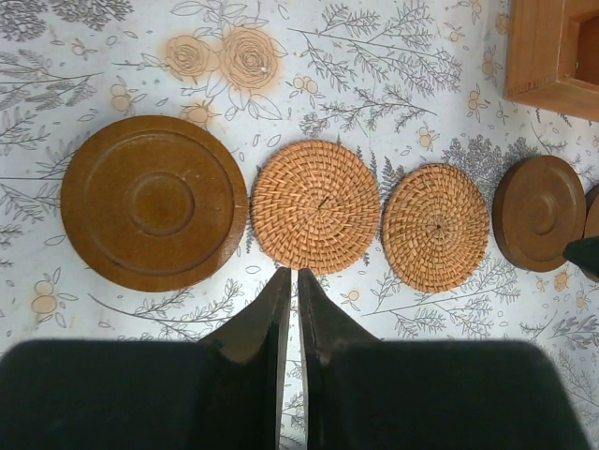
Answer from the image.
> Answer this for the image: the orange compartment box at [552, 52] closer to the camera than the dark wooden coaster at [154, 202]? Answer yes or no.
No
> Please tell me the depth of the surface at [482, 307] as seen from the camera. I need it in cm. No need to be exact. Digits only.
33
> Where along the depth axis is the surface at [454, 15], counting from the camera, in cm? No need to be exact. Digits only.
30
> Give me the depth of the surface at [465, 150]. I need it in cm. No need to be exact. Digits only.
31
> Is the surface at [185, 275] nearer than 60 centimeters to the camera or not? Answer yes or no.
Yes
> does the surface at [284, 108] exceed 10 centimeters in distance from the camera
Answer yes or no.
Yes
